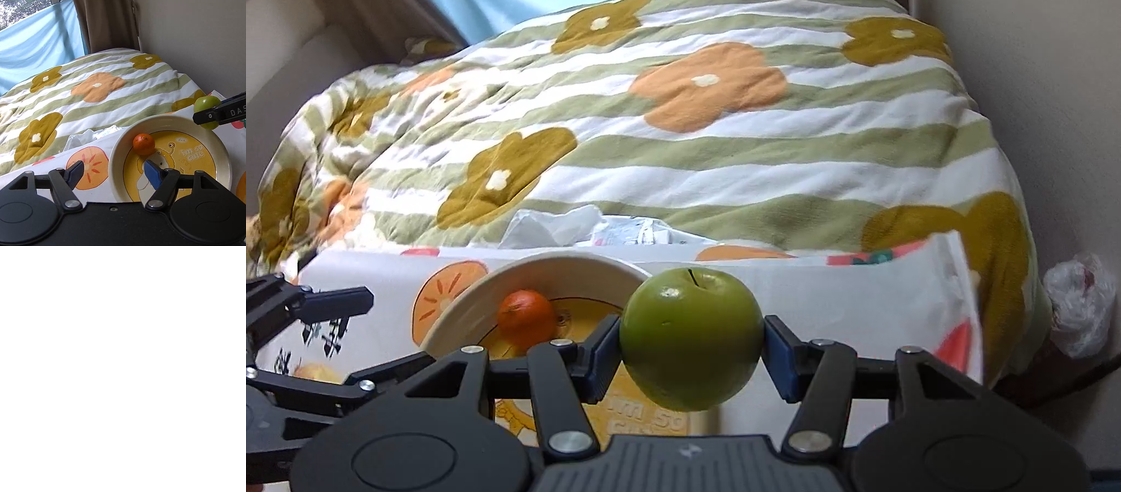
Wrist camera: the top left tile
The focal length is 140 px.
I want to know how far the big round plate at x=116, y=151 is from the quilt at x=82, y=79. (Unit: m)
0.705 m
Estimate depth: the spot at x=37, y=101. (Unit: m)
0.729 m
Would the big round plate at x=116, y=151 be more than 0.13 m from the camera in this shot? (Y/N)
Y
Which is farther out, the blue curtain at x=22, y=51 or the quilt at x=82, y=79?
the blue curtain
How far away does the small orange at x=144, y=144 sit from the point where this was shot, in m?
0.221 m
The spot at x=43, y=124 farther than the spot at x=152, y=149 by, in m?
0.351 m
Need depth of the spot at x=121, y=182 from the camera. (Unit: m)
0.195 m
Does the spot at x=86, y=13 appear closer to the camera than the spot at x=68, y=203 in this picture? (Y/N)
N
